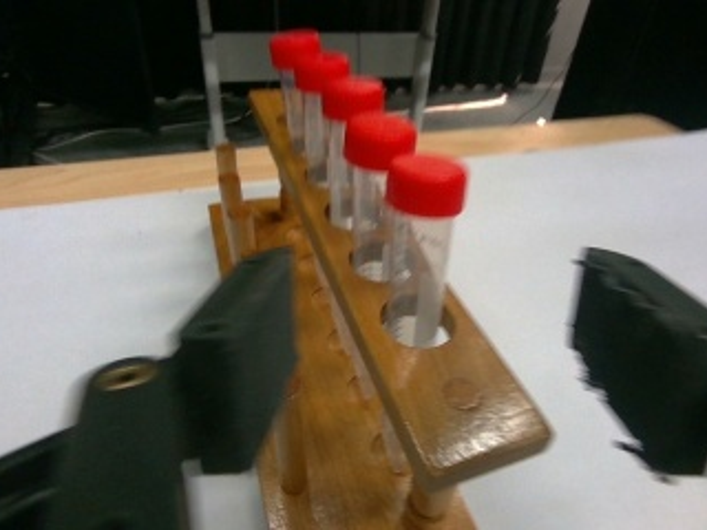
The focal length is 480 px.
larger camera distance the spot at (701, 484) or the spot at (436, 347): The spot at (701, 484).
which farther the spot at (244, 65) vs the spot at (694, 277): The spot at (244, 65).
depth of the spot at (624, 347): 76 mm.
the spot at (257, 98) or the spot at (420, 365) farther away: The spot at (257, 98).
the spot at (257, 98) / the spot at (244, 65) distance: 1469 mm.
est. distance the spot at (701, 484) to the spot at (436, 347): 157 mm.
